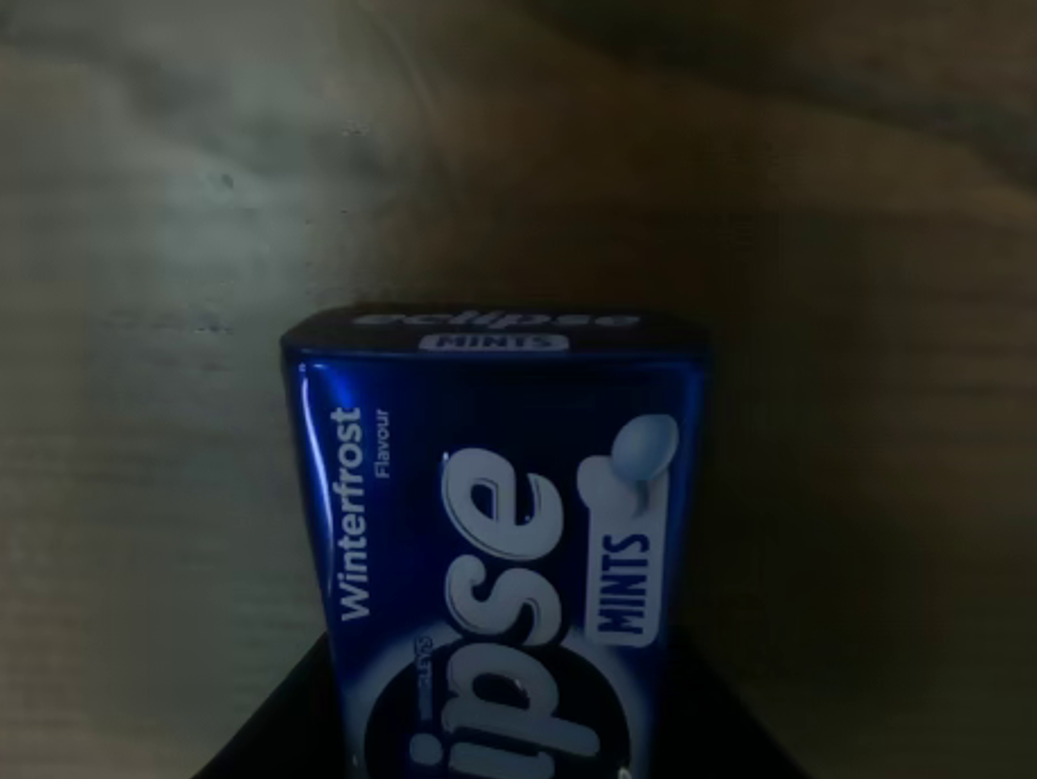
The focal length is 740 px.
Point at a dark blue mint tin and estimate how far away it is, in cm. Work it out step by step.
Pixel: (494, 424)
Endpoints: (315, 555), (678, 555)
Size in pixels = 678 - 315 = 363 px
Physical size ≈ 3.3 cm
Distance = focal length × physical size / size in pixels = 740 × 3.3 / 363 = 6.7 cm
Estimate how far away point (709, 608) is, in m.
0.10
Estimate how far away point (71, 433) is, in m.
0.09
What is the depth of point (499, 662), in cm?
7.0
